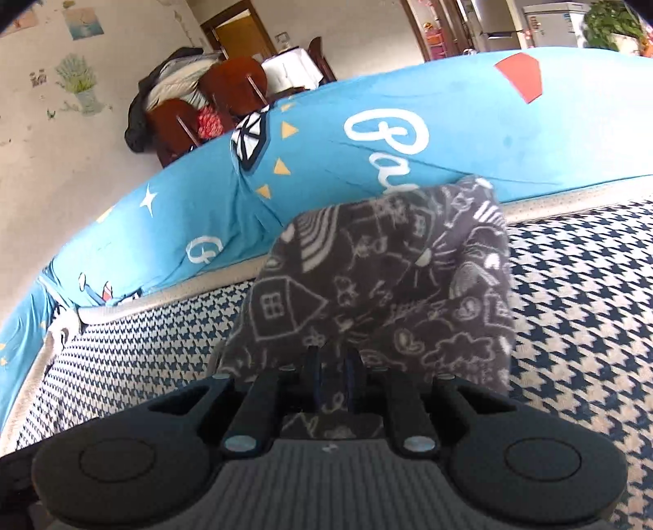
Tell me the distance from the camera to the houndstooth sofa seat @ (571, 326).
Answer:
It's about 17.1 cm away.
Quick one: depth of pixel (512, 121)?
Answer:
The depth is 24.3 cm.
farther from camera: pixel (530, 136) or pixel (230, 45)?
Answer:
That would be pixel (230, 45).
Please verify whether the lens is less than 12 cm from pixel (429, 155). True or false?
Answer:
false
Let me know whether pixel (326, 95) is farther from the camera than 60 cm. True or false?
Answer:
false
